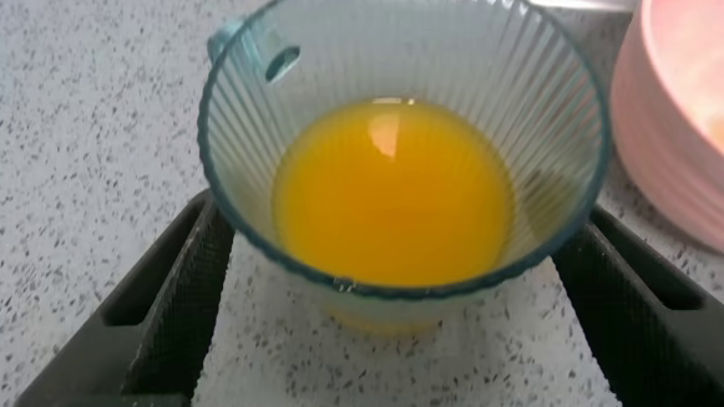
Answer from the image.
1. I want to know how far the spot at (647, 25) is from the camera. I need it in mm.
The depth is 137 millimetres.
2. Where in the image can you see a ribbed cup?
(562, 122)
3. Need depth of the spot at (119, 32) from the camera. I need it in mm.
About 250 millimetres.
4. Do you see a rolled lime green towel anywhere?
No
